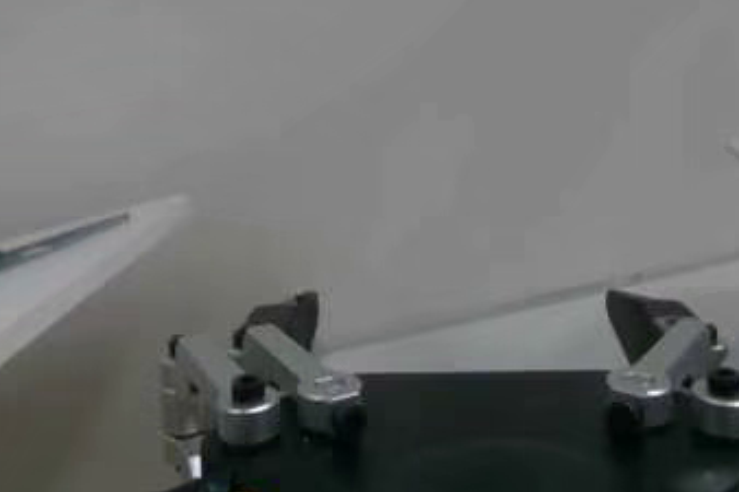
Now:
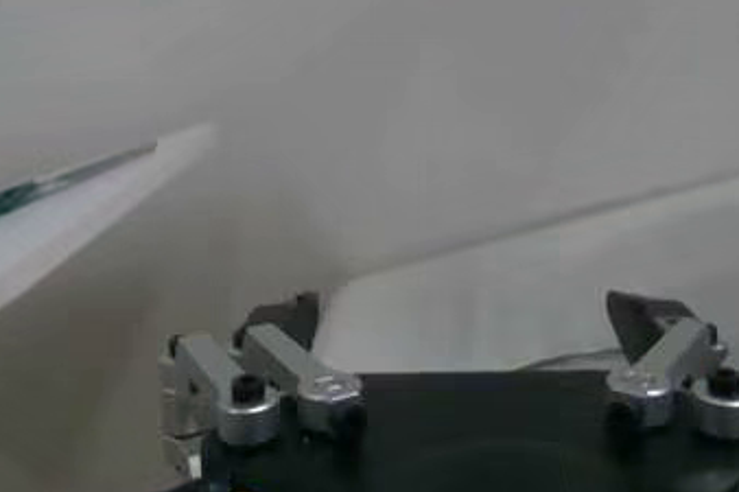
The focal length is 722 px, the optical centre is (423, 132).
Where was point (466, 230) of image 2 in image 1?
[444, 309]
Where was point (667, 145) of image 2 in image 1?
[649, 230]
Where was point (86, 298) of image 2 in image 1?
[49, 365]
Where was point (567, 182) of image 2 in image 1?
[547, 264]
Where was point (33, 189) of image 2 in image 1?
[1, 257]
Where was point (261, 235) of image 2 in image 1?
[234, 306]
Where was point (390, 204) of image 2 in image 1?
[367, 280]
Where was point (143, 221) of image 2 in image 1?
[114, 288]
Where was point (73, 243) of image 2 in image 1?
[35, 328]
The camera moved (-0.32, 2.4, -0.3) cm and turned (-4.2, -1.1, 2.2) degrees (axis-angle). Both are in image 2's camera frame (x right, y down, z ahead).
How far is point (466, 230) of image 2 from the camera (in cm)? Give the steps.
Match in image 1: (444, 309)
Lens distortion: small
Corrected for the turn = (444, 309) rotated by (4.2, 1.1, -2.2) degrees = (463, 253)
Parallax in y = 253 - 230 = 23 px
Pixels from centre = 253 - 132 = 121 px
Depth = (focal length · move down - pixels from centre · move ahead) / parallax = (722 · 2.4 - 121 · (-0.3)) / 23 = (1732.8 - (-36.3)) / 23 = 1769.1 / 23 = 76.9 cm
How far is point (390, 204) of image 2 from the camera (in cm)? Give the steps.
Match in image 1: (367, 280)
Lens distortion: small
Corrected for the turn = (367, 280) rotated by (4.2, 1.1, -2.2) degrees = (386, 227)
Parallax in y = 227 - 204 = 23 px
Pixels from centre = 227 - 132 = 95 px
Depth = (focal length · move down - pixels from centre · move ahead) / parallax = (722 · 2.4 - 95 · (-0.3)) / 23 = (1732.8 - (-28.5)) / 23 = 1761.3 / 23 = 76.6 cm
